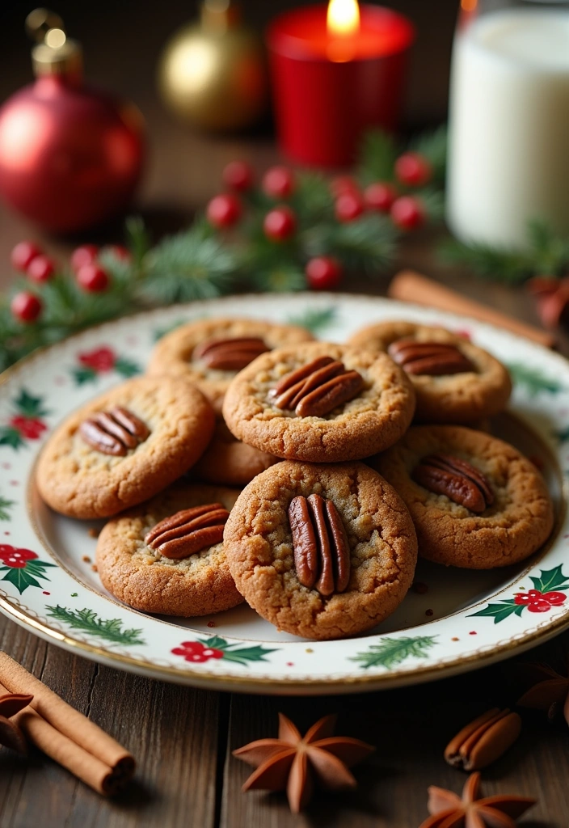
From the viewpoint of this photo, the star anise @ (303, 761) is 40.0 centimeters away.
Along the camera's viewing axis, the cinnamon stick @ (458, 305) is 62.1 centimeters out.
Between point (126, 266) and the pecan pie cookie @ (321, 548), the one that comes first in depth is the pecan pie cookie @ (321, 548).
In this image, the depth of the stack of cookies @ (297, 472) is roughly 44.9 centimeters.
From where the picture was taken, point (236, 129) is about 83.7 centimeters away.
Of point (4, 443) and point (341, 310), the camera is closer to point (4, 443).
